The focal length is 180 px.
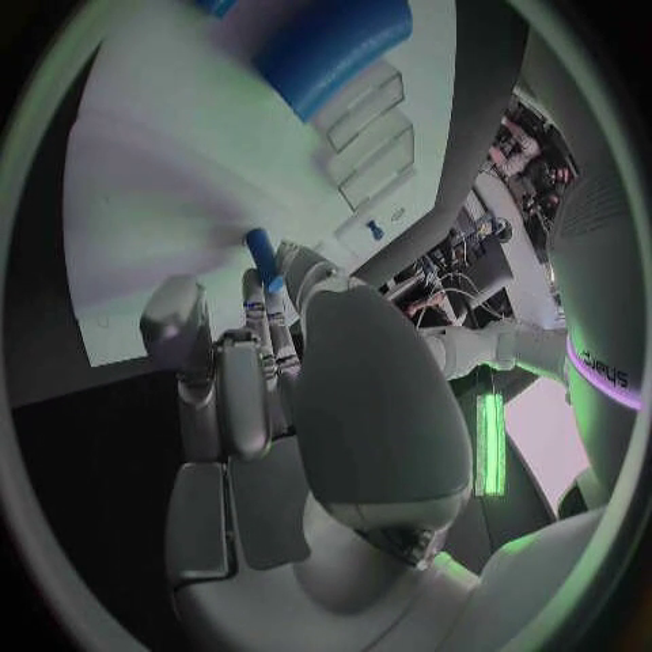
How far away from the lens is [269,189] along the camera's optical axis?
4.35 inches

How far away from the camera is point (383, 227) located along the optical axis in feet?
0.797

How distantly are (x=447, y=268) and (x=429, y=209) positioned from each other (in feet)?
2.134

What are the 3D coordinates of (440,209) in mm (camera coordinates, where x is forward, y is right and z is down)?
(315, 256, -198)

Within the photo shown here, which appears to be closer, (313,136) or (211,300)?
(313,136)

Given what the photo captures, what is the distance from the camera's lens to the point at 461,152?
0.162m

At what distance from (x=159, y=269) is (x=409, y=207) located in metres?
0.300

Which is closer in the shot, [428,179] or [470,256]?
[428,179]

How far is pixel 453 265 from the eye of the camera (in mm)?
732

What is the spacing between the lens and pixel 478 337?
38.2 cm

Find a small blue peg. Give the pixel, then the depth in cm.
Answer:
(260,257), 11.6 cm

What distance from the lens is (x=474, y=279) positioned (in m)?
1.157

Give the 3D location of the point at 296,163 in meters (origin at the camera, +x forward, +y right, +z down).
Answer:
(0.104, -0.017, -0.087)

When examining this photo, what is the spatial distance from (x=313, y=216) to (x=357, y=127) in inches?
3.22

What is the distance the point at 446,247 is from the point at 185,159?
0.963m

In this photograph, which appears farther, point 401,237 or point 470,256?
point 470,256

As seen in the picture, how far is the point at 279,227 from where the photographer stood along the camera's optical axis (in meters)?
0.148

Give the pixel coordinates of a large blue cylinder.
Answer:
(336,52)

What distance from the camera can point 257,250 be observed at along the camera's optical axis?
11.8 centimetres
